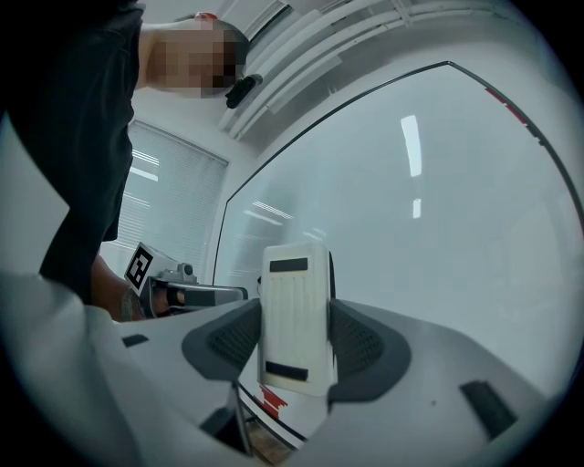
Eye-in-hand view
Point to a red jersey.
red jersey not found
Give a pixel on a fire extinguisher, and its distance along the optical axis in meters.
no fire extinguisher visible
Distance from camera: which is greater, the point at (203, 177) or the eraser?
the point at (203, 177)
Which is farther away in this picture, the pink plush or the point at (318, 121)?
can't see any pink plush
